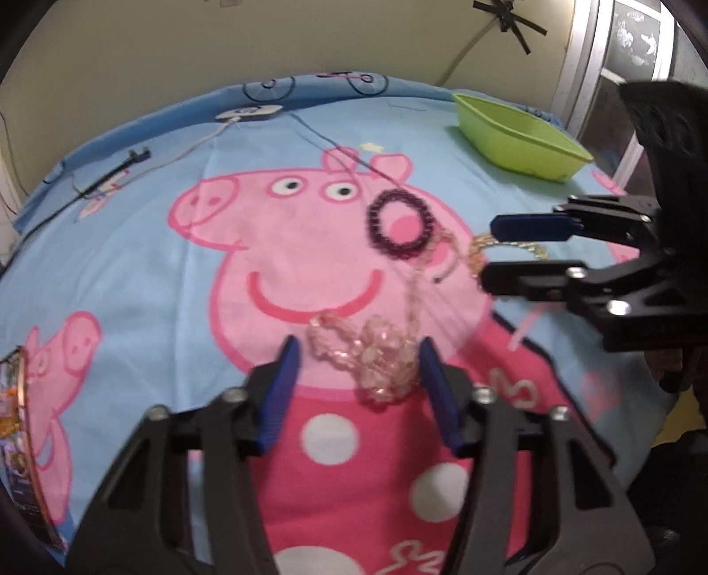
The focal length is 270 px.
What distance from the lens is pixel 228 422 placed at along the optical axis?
0.063 meters

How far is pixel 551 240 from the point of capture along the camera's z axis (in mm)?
136

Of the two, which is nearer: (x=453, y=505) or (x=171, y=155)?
(x=453, y=505)

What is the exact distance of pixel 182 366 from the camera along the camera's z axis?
11.0 cm

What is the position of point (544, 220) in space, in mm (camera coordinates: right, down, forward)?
(112, -36, 133)

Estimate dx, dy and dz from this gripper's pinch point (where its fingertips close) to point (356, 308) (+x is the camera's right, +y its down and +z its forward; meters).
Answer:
(0.000, -0.021, 0.009)

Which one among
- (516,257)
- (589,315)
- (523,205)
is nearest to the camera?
(589,315)

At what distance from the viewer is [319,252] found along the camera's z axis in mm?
162

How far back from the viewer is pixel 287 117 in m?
0.314

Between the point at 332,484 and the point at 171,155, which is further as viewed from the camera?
the point at 171,155

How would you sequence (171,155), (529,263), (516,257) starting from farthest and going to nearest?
(171,155)
(516,257)
(529,263)

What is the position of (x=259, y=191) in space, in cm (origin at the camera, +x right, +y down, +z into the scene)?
(-7.9, -7.2, 20.0)

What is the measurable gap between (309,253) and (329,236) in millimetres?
18

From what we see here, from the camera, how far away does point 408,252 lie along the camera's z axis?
0.167 metres

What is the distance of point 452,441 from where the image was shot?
0.214ft

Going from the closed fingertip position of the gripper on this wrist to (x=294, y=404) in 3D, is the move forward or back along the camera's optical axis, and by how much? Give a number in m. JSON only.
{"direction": "back", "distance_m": 0.023}

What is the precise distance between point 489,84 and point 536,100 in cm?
18.1

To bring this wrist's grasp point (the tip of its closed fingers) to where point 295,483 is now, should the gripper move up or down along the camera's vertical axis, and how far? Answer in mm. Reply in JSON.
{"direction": "down", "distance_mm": 47}

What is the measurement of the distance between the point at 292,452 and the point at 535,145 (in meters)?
0.325

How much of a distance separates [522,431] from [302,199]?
193mm

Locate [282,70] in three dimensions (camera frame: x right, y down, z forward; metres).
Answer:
(-0.118, -0.331, 0.322)

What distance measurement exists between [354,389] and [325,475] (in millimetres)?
41

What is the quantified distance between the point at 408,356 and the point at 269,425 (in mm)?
73

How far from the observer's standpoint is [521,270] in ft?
0.357

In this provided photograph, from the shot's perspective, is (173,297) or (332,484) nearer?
(332,484)

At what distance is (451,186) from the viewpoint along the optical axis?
0.221 meters

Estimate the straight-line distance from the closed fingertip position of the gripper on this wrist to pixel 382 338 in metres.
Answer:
0.014
